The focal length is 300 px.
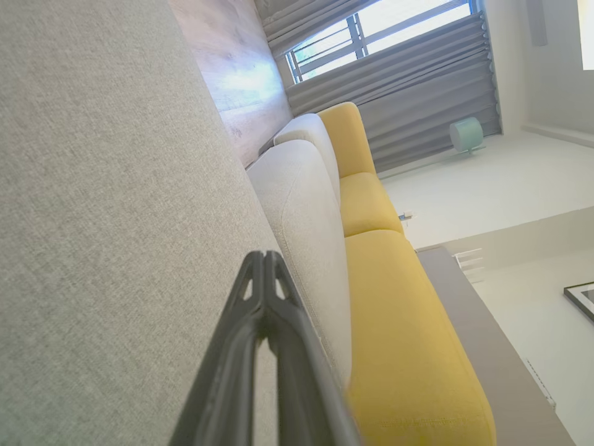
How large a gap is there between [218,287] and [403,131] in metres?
3.699

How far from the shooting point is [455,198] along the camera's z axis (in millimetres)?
2468

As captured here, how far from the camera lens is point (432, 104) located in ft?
11.226

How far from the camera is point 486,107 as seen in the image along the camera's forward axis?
11.182 ft

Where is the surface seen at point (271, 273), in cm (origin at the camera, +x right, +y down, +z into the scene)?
(-0.8, 1.5, 8.9)

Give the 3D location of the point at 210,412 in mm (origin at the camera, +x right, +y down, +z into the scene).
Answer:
(-15, 34, 51)

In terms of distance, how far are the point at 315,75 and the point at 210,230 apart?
357.1 cm

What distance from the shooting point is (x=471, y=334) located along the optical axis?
4.259 feet

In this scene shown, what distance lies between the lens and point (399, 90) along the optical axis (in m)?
3.391

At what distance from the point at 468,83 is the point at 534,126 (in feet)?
2.510

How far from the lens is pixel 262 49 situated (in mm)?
2793

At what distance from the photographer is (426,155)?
362.6cm

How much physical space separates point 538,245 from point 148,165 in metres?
2.304

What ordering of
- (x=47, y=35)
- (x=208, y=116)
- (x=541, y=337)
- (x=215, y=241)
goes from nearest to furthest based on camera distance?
1. (x=47, y=35)
2. (x=215, y=241)
3. (x=208, y=116)
4. (x=541, y=337)

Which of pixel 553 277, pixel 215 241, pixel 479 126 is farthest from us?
pixel 479 126

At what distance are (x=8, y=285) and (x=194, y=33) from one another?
156.1 centimetres

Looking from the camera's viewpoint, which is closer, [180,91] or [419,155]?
[180,91]

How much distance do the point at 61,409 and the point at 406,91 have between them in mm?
3806

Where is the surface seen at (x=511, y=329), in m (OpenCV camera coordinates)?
(1.059, 0.532, 1.572)

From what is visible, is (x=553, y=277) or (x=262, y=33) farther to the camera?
(x=262, y=33)

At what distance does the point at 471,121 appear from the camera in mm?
3026

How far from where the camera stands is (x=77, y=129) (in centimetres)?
14.4

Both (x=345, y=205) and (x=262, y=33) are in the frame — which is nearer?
(x=345, y=205)
